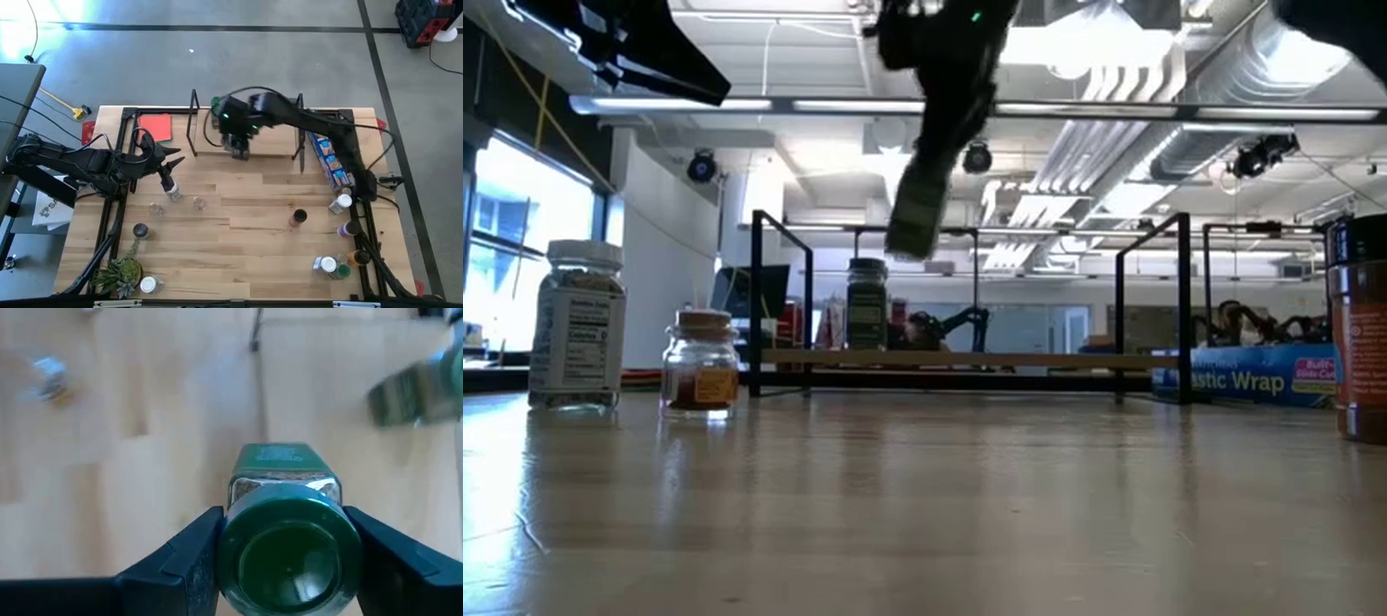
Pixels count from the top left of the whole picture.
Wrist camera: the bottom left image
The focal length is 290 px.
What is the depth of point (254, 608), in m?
0.080
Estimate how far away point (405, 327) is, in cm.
28.7
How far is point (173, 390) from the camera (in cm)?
30.1
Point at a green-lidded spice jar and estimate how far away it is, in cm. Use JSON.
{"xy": [288, 544], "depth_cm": 7.7}
